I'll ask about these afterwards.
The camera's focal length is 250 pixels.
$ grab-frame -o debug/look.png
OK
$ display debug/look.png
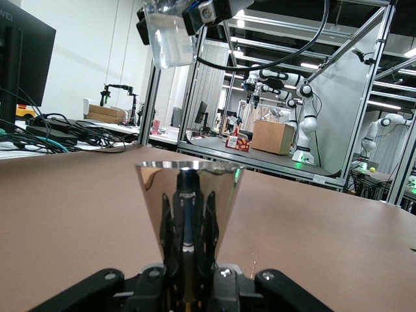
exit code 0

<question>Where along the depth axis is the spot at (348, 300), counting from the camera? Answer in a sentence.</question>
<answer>The z-distance from the camera to the spot at (348, 300) is 310 mm.</answer>
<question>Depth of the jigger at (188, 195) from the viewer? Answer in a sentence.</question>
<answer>Judging by eye, the jigger at (188, 195) is 94 mm from the camera.</answer>
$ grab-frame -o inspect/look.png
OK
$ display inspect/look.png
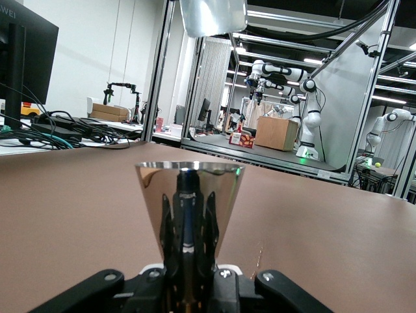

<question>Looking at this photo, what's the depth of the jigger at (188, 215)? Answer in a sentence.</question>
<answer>From where the picture was taken, the jigger at (188, 215) is about 99 mm away.</answer>
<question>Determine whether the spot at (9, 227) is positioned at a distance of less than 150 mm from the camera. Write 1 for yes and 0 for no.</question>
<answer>0</answer>
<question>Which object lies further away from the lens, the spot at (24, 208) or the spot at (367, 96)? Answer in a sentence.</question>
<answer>Between the spot at (24, 208) and the spot at (367, 96), the object deeper in the scene is the spot at (367, 96).</answer>
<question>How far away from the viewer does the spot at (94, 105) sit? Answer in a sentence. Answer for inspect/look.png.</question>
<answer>The depth of the spot at (94, 105) is 2315 mm.</answer>
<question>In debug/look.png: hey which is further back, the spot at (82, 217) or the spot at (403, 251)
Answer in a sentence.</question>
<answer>Between the spot at (82, 217) and the spot at (403, 251), the greater distance from the camera belongs to the spot at (403, 251).</answer>
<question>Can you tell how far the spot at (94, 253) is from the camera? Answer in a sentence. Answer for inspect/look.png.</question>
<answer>From where the picture was taken, the spot at (94, 253) is about 271 mm away.</answer>
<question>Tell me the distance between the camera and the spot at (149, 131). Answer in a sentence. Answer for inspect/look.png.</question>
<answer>Relative to the camera, the spot at (149, 131) sits at a depth of 1227 mm.</answer>
